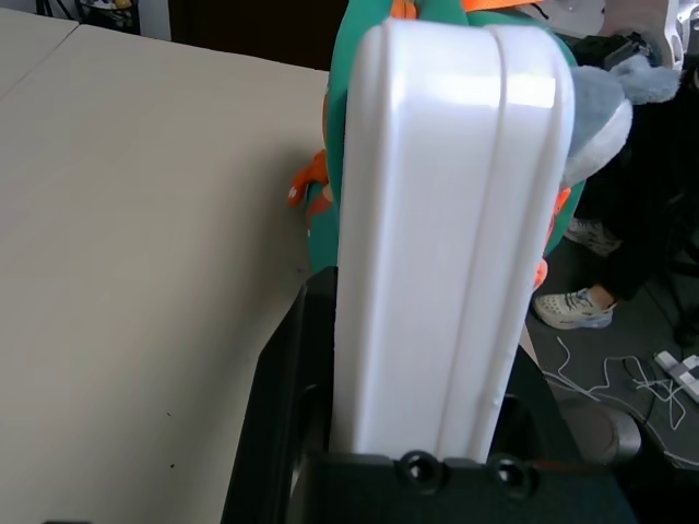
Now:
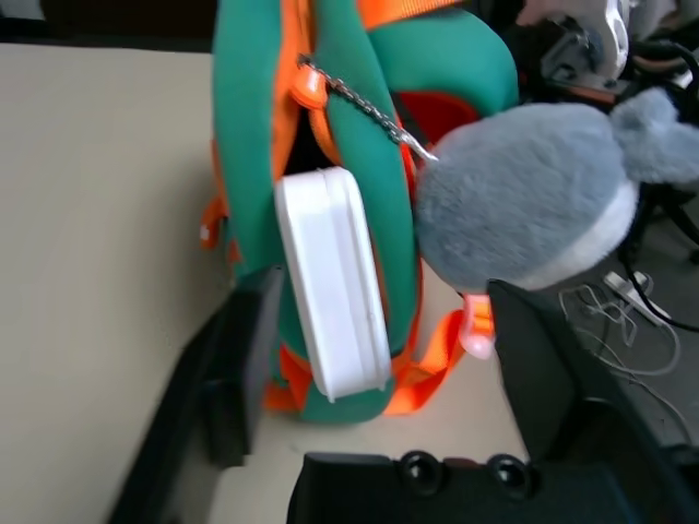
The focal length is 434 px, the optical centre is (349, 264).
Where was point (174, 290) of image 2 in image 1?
[258, 233]
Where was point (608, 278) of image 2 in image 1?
[660, 357]
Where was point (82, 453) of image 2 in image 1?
[171, 331]
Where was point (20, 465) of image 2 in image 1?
[126, 327]
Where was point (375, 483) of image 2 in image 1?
on the gripper
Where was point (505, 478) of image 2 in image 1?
on the gripper
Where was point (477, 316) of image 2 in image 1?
hidden
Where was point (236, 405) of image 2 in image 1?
on the gripper
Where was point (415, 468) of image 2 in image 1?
on the gripper
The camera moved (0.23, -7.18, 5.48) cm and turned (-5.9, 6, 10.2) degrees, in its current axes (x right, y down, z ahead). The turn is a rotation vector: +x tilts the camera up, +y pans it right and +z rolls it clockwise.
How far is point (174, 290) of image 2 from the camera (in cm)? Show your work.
Match in image 1: (258, 233)
Lens distortion: small
Without the rotation = (258, 233) rotated by (5.9, -6, -10.2) degrees = (200, 208)
Disparity in y = 208 - 290 = -82 px
Pixels from centre = 208 - 264 = -56 px
Depth = (focal length * move down - pixels from centre * move ahead) / disparity = (434 * (-7.18) - (-56) * 5.48) / (-82) = (-3116.12 - (-306.88)) / (-82) = -2809.24 / (-82) = 34.3 cm
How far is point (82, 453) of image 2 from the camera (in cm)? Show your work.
Match in image 1: (171, 331)
Lens distortion: small
Without the rotation = (171, 331) rotated by (5.9, -6, -10.2) degrees = (130, 324)
Disparity in y = 324 - 453 = -129 px
Pixels from centre = 324 - 264 = 60 px
Depth = (focal length * move down - pixels from centre * move ahead) / disparity = (434 * (-7.18) - 60 * 5.48) / (-129) = (-3116.12 - 328.8) / (-129) = -3444.92 / (-129) = 26.7 cm
